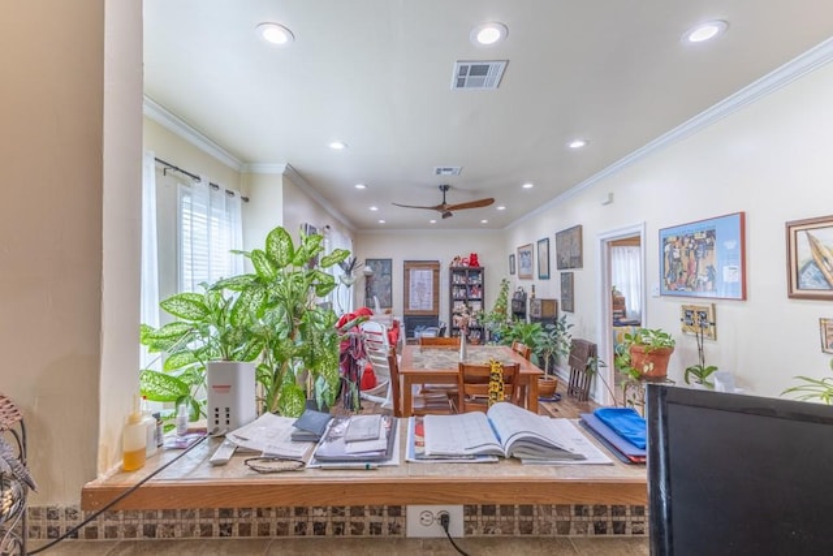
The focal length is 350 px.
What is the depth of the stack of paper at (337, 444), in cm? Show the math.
Opposite edges: (307, 462), (399, 461)
Actual size ≈ 26.6 cm
Apparent size = sqrt((399 - 307)^2 + (462 - 461)^2) = 92 px
Distance = focal length * actual size / apparent size = 350 * 26.6 / 92 = 101.2 cm
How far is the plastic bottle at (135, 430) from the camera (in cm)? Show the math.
Opposite edges: (135, 398), (134, 471)
Actual size ≈ 19.4 cm
Apparent size = sqrt((135 - 134)^2 + (471 - 398)^2) = 73 px
Distance = focal length * actual size / apparent size = 350 * 19.4 / 73 = 93.0 cm
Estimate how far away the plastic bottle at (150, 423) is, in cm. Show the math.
Opposite edges: (141, 395), (149, 457)
Actual size ≈ 17.7 cm
Apparent size = sqrt((149 - 141)^2 + (457 - 395)^2) = 63 px
Distance = focal length * actual size / apparent size = 350 * 17.7 / 63 = 98.3 cm
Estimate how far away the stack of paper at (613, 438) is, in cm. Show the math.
Opposite edges: (579, 416), (645, 461)
Actual size ≈ 24.2 cm
Apparent size = sqrt((645 - 579)^2 + (461 - 416)^2) = 80 px
Distance = focal length * actual size / apparent size = 350 * 24.2 / 80 = 105.9 cm
